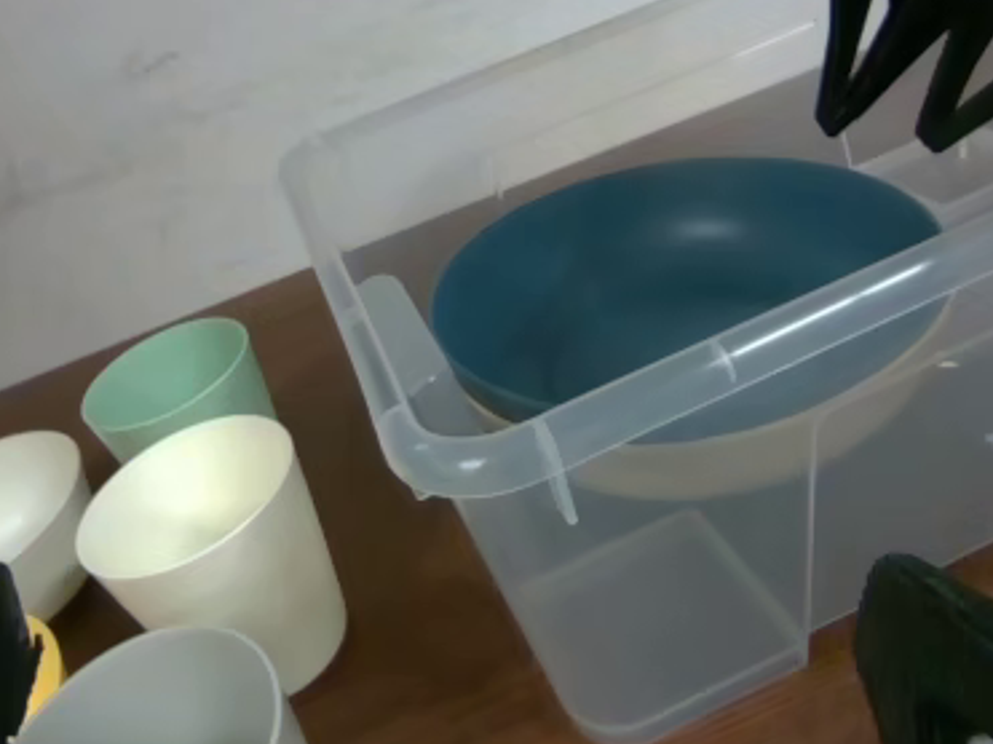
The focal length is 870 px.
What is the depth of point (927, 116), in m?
0.323
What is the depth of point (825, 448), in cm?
22.4
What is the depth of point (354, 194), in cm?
40.1
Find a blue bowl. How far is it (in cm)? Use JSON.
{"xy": [667, 247], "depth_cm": 42.0}
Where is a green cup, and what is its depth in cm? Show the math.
Position in the image: (161, 376)
Endpoints: (81, 414), (256, 361)
Span in pixels = √((256 − 81)² + (414 − 361)²) = 183 px
Real span ≈ 8.2 cm
Depth = focal length × real span ÷ span in pixels = 870 × 8.2 ÷ 183 = 39.0 cm
